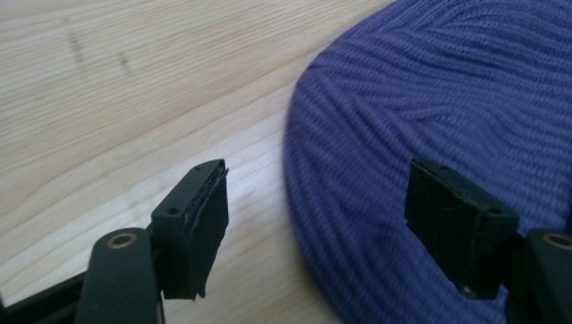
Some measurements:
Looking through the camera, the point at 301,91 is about 15.4 cm away.
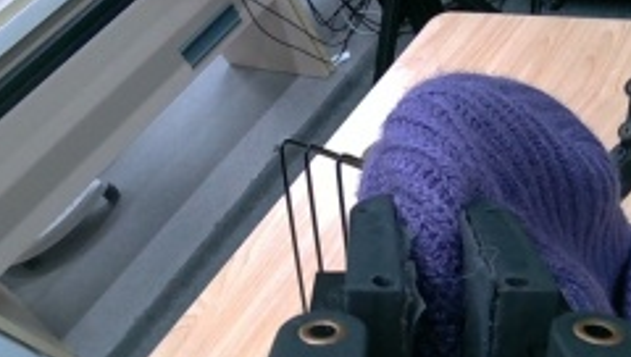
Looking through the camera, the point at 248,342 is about 53.6 cm away.
